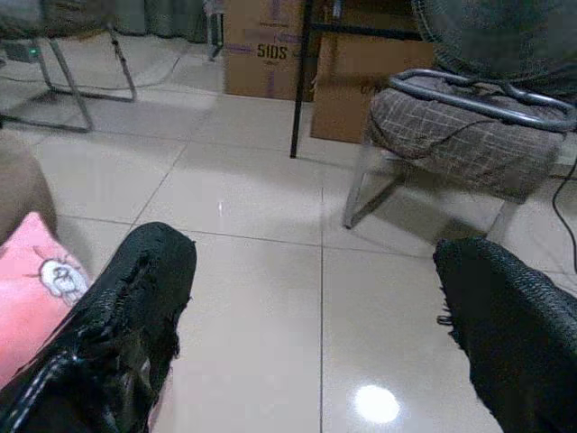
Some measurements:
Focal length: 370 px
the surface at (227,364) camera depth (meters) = 0.71
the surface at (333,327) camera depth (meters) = 0.80
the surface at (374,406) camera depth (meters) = 0.67
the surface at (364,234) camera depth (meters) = 1.04
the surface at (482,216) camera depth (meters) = 1.15
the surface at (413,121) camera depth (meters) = 0.77
